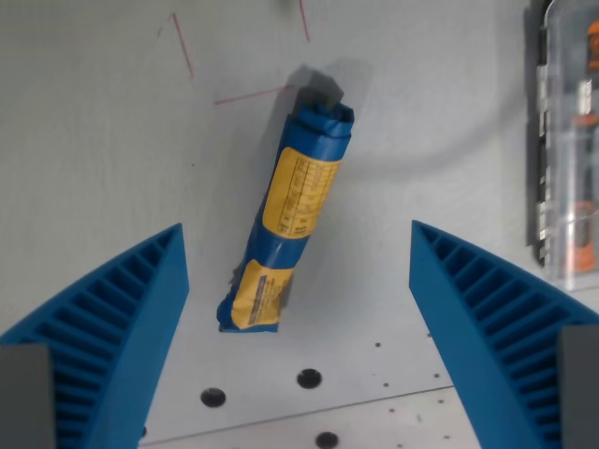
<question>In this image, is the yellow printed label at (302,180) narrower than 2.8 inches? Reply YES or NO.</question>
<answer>YES</answer>
